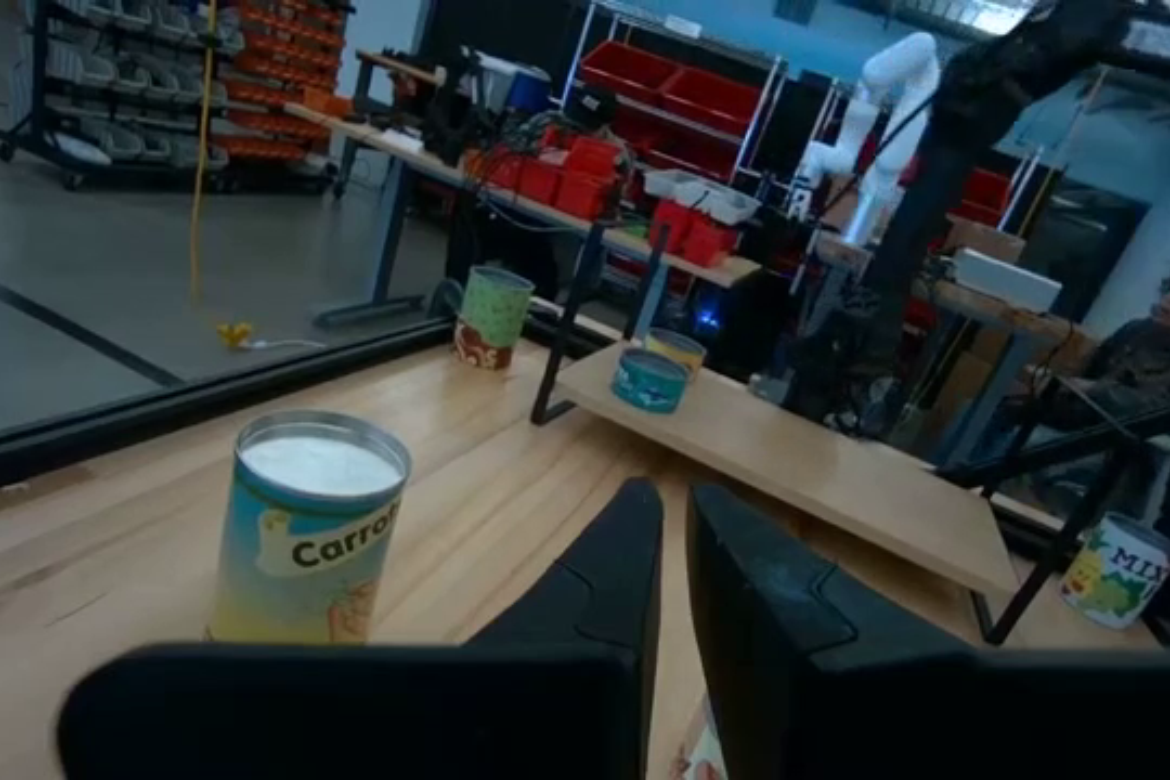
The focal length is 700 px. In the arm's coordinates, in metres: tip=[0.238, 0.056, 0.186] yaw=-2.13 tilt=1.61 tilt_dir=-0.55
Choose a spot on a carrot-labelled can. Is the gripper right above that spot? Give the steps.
Carrot-labelled can: pixel (315, 531)
Spot straight below the gripper: below the image
Offset right in the image ≈ -0.091 m
Offset up in the image ≈ 0.134 m
Image right, in the arm's axes = (cos(yaw), sin(yaw)) = (cos(-2.13), sin(-2.13)) = (-0.531, -0.848)
Image up, in the arm's axes = (-sin(yaw), cos(yaw)) = (0.848, -0.531)
Move = offset right × image right + offset up × image up = -0.091 × (-0.531, -0.848) + 0.134 × (0.848, -0.531) = (0.162, 0.006) m
New position = tip + move = (0.238, 0.056) + (0.162, 0.006) = (0.400, 0.062) m
Distance to move = √(0.162² + 0.006²) = 0.162 m
Lined up (within 0.02 m)? 0.162 ≥ 0.02, so no
